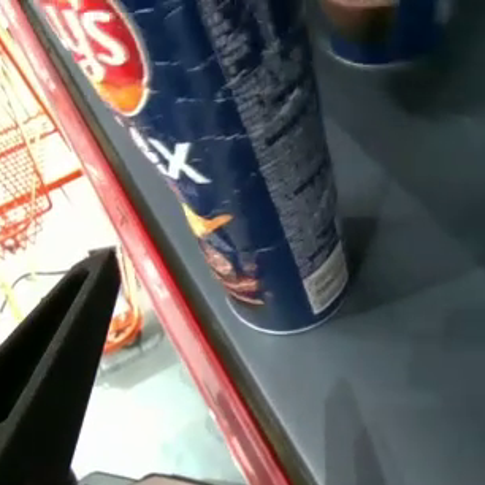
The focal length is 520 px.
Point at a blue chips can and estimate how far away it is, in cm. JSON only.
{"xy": [197, 64], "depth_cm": 12.9}
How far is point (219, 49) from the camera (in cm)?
12.8
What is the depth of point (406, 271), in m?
0.271
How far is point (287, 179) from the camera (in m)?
0.174
